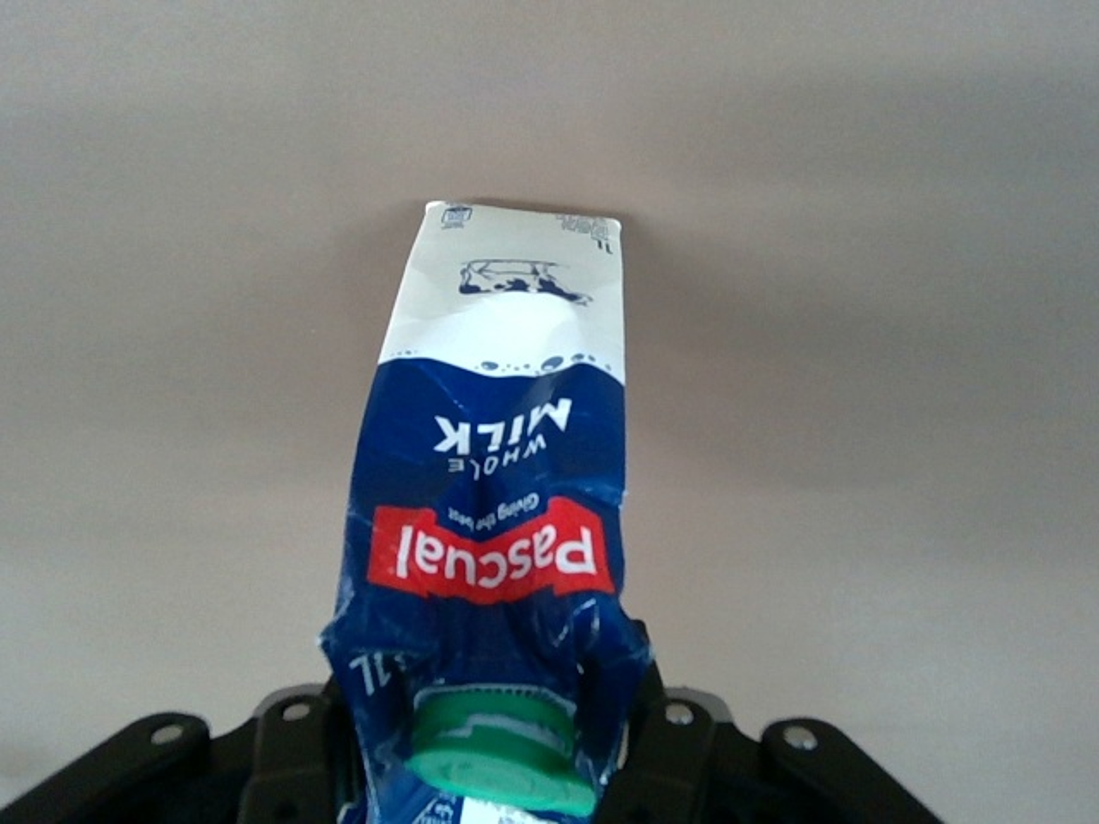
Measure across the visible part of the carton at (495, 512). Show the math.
Real span ≈ 5.7 cm
Endpoints: (347, 512), (620, 512)
Span in pixels = 620 - 347 = 273 px
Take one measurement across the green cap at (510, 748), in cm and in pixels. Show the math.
Real span ≈ 2.9 cm
Endpoints: (411, 738), (574, 755)
Span in pixels = √((574 - 411)² + (755 - 738)²) = 164 px
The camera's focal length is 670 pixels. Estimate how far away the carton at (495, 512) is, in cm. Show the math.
Distance = focal length · real span / span in pixels = 670 · 5.7 / 273 = 14.0 cm
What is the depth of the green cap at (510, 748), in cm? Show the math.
Distance = focal length · real span / span in pixels = 670 · 2.9 / 164 = 11.8 cm
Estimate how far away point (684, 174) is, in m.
0.260
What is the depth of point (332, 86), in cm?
24.9
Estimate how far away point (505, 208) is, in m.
0.270
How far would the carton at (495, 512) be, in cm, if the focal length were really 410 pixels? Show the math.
Distance = focal length · real span / span in pixels = 410 · 5.7 / 273 = 8.6 cm
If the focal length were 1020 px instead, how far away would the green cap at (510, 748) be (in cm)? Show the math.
Distance = focal length · real span / span in pixels = 1020 · 2.9 / 164 = 18.0 cm
